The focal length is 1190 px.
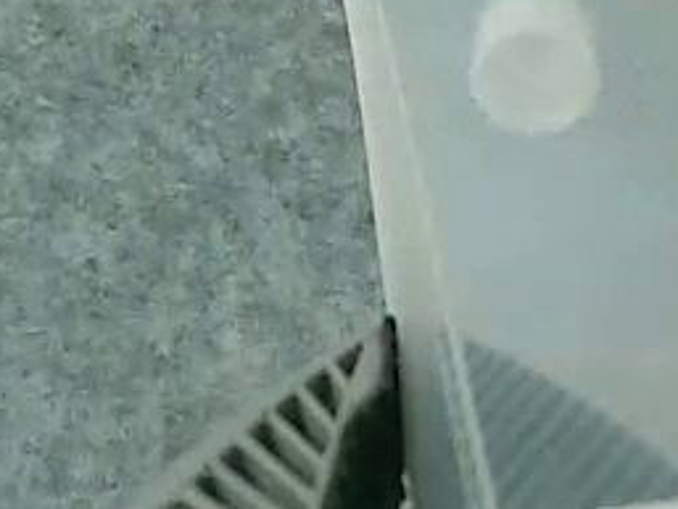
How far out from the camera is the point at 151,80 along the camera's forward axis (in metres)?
0.26

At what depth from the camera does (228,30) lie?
26.0 cm

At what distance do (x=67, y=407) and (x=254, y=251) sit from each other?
5.0 centimetres

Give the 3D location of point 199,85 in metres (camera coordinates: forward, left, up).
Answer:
(0.260, 0.029, 0.036)

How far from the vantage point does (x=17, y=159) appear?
263 millimetres

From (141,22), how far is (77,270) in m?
0.05

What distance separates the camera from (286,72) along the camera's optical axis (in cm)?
25.8

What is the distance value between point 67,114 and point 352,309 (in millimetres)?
72

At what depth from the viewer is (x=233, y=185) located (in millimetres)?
259

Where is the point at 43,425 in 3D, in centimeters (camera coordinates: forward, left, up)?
(26.3, 6.0, -3.6)

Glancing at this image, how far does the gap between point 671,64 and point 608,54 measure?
1.3 centimetres

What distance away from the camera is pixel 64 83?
0.26 meters

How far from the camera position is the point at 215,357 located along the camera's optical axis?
258 mm

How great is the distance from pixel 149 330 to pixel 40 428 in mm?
30

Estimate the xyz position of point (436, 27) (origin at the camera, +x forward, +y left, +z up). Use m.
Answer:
(0.240, -0.019, 0.046)

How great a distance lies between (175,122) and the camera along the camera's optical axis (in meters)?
0.26

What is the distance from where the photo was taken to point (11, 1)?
0.865 feet

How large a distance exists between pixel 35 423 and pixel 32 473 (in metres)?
0.01
